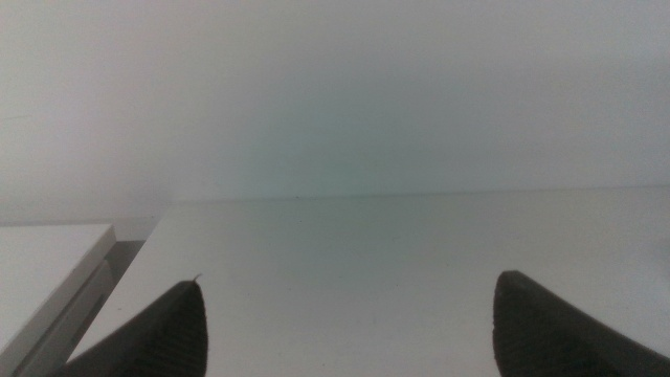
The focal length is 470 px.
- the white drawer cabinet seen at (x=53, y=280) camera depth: 49.1 centimeters
